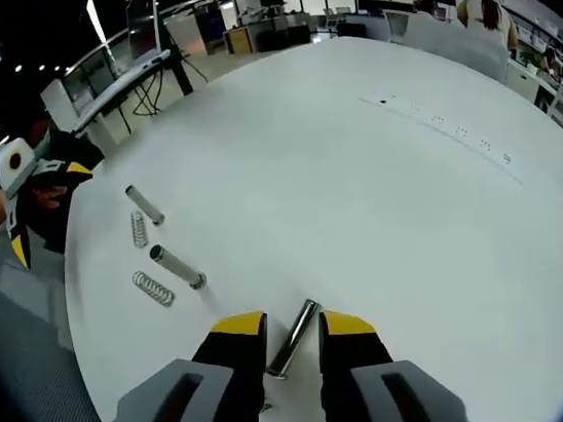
Who's closer to the camera, the surface at 253,302 or the surface at 410,307?
[A] the surface at 253,302
[B] the surface at 410,307
Answer:
B
If you measured straight from the surface at 401,280 to the surface at 253,302 with a ruler, what would you get?
[A] 0.112 m
[B] 0.159 m
Answer:
A
Need to know the nearer one: the surface at 232,221 or the surface at 367,77.
[A] the surface at 367,77
[B] the surface at 232,221
Answer:
B
